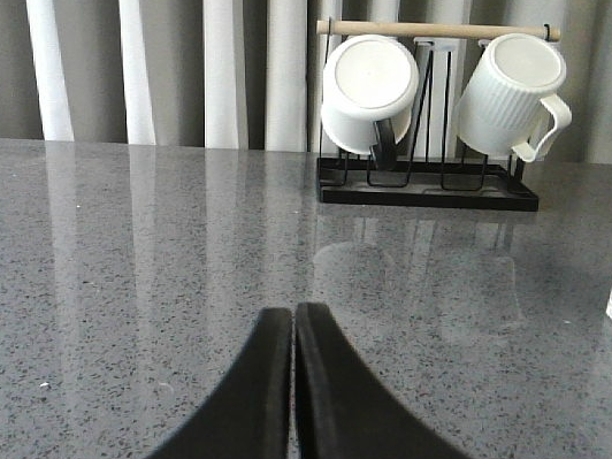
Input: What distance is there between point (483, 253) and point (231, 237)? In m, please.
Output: 0.21 meters
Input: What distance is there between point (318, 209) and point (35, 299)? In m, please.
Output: 0.27 meters
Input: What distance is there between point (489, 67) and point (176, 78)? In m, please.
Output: 0.42 meters
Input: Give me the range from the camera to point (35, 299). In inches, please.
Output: 15 inches
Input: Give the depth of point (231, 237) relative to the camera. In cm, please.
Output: 48 centimeters
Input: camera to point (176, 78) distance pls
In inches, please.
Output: 29 inches
